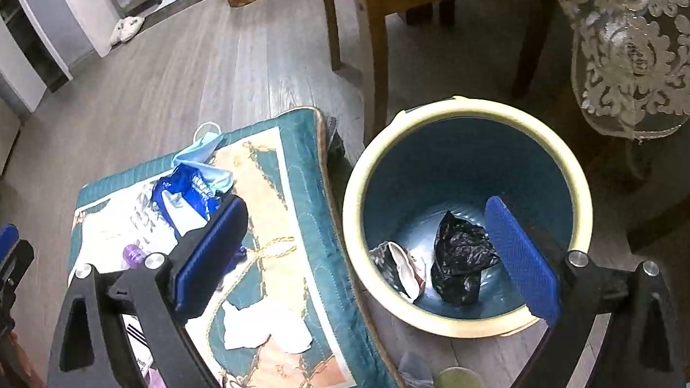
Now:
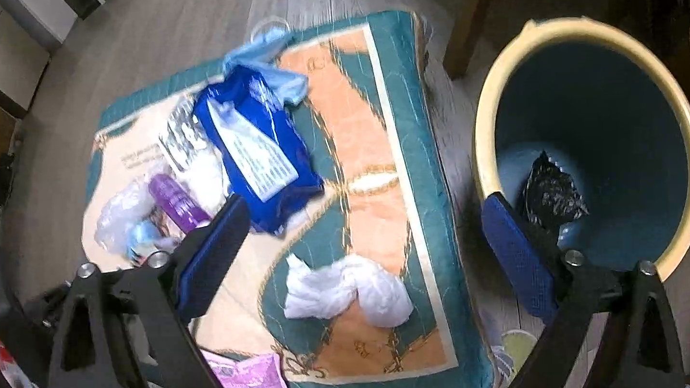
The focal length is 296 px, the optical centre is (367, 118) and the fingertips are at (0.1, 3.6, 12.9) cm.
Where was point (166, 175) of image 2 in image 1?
[135, 245]
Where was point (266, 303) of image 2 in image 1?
[212, 338]
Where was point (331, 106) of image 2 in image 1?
[250, 194]
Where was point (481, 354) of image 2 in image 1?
[387, 379]
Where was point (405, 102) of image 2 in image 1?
[302, 188]
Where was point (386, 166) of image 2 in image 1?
[287, 236]
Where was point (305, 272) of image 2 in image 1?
[236, 315]
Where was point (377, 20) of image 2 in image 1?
[284, 122]
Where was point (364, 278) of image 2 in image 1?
[276, 318]
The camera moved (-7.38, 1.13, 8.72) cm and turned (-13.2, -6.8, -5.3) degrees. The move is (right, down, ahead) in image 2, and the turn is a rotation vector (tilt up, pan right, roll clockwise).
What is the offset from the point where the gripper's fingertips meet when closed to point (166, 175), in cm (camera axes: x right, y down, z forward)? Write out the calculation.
In image 1: (135, 245)
Lens distortion: too large to triangulate
Depth by eye ≈ 26.6 cm
Right of the camera ≈ -22.1 cm
Down from the camera ≈ 6.3 cm
Offset = (right, down, depth) - fingertips = (-22.1, 6.3, 26.6) - (0.1, 3.6, 12.9) = (-22.2, 2.7, 13.7) cm
Would the fingertips close on that exact spot? no
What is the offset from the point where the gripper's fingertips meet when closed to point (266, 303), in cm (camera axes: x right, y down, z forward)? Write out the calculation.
In image 1: (212, 338)
Lens distortion: too large to triangulate
Depth by eye ≈ 20.6 cm
Right of the camera ≈ -8.6 cm
Down from the camera ≈ 15.8 cm
Offset = (right, down, depth) - fingertips = (-8.6, 15.8, 20.6) - (0.1, 3.6, 12.9) = (-8.7, 12.2, 7.7) cm
Would the fingertips close on that exact spot? no
